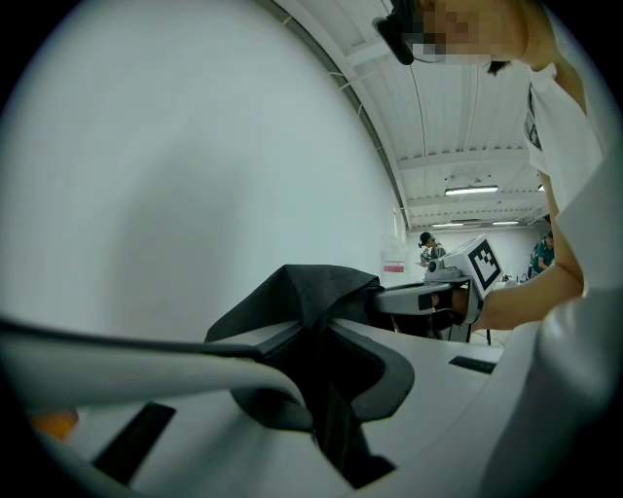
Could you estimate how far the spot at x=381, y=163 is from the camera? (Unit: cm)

186.4 centimeters

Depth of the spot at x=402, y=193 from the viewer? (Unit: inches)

109.7 inches

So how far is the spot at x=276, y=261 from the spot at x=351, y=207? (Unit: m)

0.611 meters

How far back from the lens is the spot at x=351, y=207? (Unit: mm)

834 millimeters

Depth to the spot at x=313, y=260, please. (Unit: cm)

53.0 centimeters

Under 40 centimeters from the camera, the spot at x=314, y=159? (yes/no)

no

